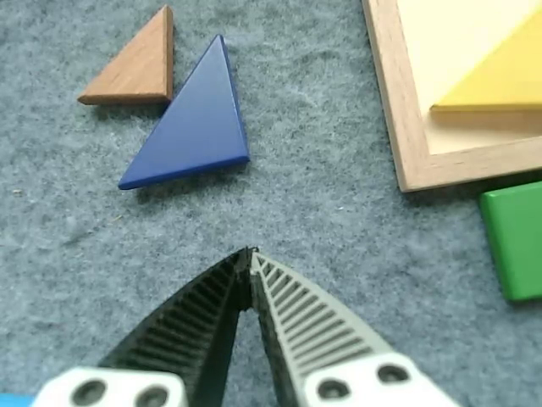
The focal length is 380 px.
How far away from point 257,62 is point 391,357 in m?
0.111

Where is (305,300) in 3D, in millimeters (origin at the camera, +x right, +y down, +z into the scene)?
(9, 25, 98)

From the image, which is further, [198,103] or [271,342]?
[198,103]

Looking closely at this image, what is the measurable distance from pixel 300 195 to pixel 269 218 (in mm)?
14

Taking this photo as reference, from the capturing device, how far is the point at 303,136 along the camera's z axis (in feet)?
0.455

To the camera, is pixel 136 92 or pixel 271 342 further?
pixel 136 92

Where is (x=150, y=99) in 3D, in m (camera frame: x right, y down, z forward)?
(-0.044, -0.038, 0.139)

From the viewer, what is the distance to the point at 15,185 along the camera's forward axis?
0.149m

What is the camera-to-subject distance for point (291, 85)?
14.1cm

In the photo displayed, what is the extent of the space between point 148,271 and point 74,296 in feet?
0.098

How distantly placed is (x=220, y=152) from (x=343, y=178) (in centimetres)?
4.4

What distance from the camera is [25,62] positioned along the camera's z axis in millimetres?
153

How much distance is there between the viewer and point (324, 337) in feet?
0.282

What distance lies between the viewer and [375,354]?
7.9 cm

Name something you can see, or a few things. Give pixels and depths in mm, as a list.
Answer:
- blue triangle (196,123): 134 mm
- brown triangle (137,67): 137 mm

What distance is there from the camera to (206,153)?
0.132 meters

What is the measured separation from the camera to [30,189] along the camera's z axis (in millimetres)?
148

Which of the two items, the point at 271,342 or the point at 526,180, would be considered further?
the point at 526,180
